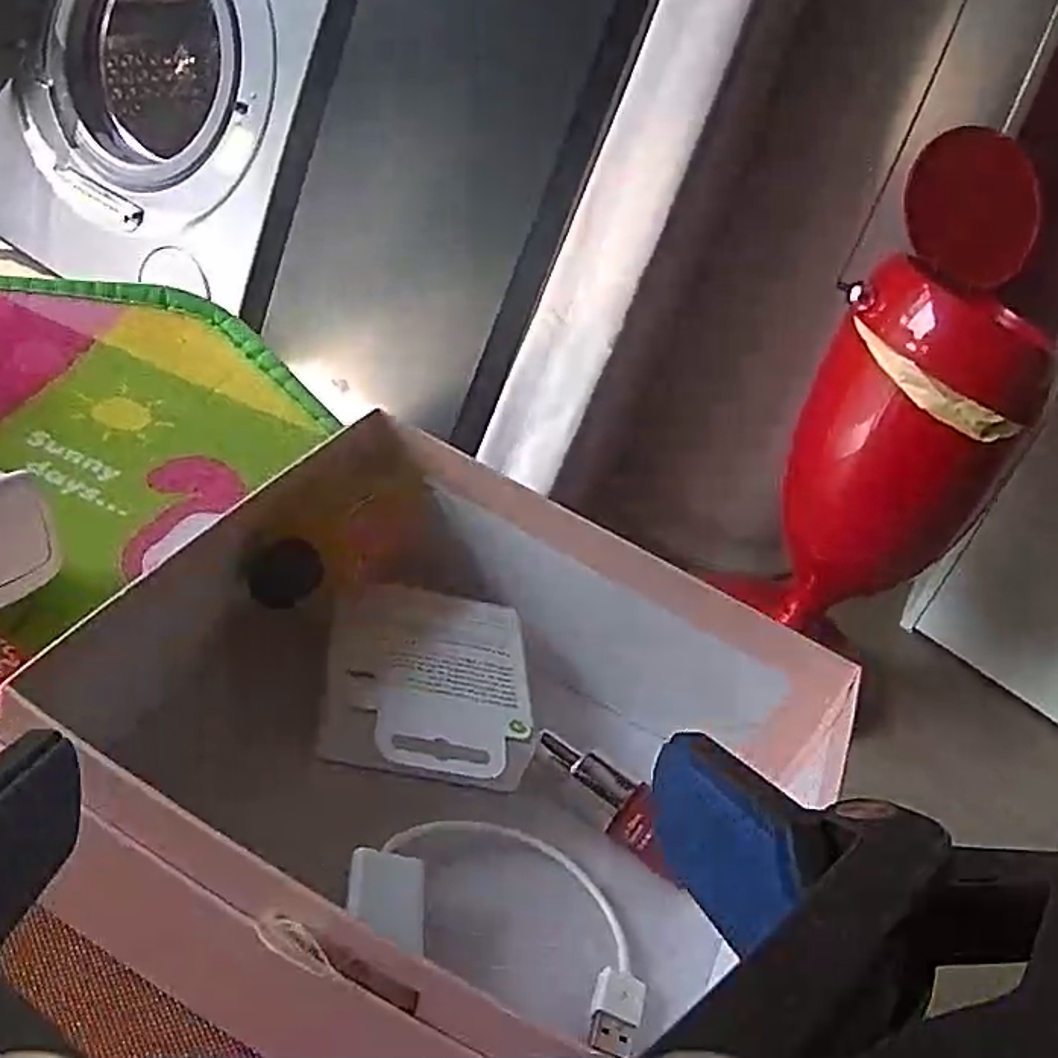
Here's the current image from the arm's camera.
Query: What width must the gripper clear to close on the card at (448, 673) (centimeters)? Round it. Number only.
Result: 7
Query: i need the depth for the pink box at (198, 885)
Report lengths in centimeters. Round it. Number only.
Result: 24
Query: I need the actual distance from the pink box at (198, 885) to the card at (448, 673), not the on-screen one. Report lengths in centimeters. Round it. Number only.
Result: 14
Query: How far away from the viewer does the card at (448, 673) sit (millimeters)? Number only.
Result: 364
